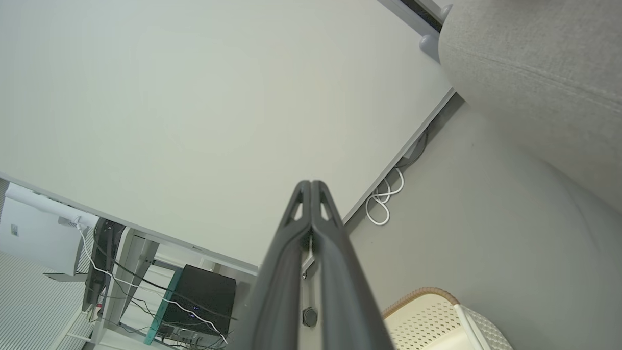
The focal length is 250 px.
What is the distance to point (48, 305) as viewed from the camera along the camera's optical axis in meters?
2.21

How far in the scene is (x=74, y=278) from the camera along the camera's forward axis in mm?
1293

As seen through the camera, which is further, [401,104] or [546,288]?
[401,104]

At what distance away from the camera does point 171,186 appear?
2.599 feet

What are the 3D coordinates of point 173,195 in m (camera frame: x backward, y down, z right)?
(-0.811, 0.068, -0.453)

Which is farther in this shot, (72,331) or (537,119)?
(72,331)

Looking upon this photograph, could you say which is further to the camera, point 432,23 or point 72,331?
point 72,331

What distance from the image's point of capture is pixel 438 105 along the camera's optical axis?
71.6 centimetres

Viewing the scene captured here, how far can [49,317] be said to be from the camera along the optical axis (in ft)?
7.10

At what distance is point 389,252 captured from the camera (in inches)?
29.49

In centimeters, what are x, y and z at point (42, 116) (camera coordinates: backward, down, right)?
(-65.1, -16.2, -73.7)

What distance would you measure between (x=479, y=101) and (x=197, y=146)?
68.9 cm

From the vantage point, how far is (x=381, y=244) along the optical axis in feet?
2.62

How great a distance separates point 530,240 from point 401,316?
28.0 cm

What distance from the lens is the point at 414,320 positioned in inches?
18.93

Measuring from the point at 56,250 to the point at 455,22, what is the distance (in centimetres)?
178.0

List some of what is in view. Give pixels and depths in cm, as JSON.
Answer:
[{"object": "seat", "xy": [540, 70], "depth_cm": 20.7}]

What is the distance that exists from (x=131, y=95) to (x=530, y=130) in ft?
2.69
